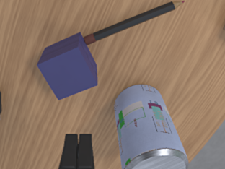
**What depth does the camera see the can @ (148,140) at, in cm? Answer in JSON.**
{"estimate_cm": 21.6}

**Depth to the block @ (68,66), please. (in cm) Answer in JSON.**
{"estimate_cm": 23.4}

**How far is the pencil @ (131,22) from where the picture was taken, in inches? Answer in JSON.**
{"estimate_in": 10.0}

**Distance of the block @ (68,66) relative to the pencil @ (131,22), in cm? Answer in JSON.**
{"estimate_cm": 8.5}

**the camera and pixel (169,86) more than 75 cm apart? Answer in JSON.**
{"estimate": false}

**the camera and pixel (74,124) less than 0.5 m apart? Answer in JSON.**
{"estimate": true}

